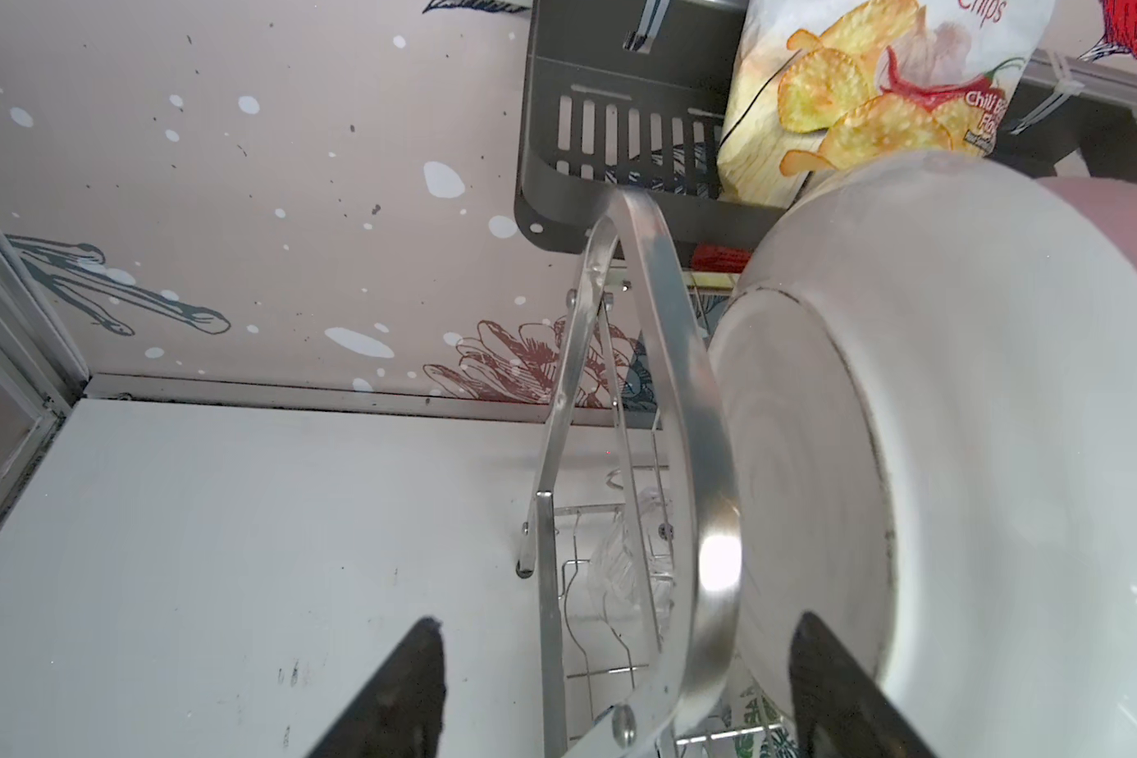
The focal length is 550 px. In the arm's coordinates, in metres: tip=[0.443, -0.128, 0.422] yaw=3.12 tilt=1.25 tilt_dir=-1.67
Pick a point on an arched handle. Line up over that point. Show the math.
Arched handle: at (681, 353)
Where the gripper would land: below the picture
Error right in the picture ~ 0.020 m
Error up in the picture ~ 0.067 m
Picture right, in the arm's axes = (cos(yaw), sin(yaw)) = (cos(3.12), sin(3.12)) = (-1.000, 0.022)
Picture up, in the arm's axes = (-sin(yaw), cos(yaw)) = (-0.022, -1.000)
Move = error right * picture right + error up * picture up = 0.020 * (-1.000, 0.022) + 0.067 * (-0.022, -1.000) = (-0.021, -0.067) m
Target = tip + move = (0.443, -0.128) + (-0.021, -0.067) = (0.422, -0.195) m
Length of the move = sqrt((-0.021)**2 + (-0.067)**2) = 0.070 m
Lined up to begin with (within 0.02 m)? 0.070 >= 0.02, so no
